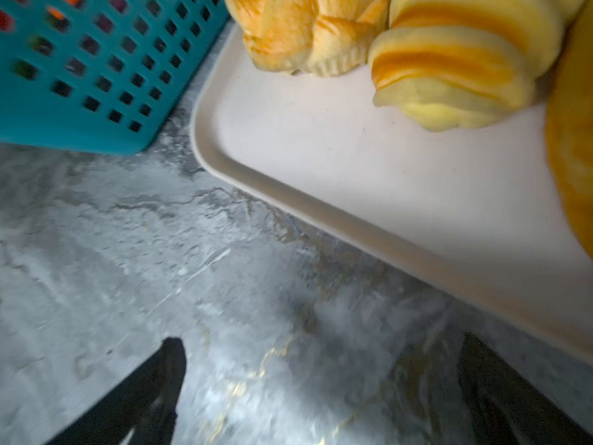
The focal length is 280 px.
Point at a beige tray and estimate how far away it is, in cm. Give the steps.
Position in the image: (442, 202)
Edge pixels: (450, 292), (543, 106)
Span in the image = √((543 - 450)² + (292 - 106)²) = 208 px
Physical span ≈ 8.2 cm
Depth = focal length × physical span / span in the image = 280 × 8.2 / 208 = 11.0 cm
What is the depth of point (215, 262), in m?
0.148
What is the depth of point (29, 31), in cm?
10.9
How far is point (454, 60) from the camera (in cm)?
9.5
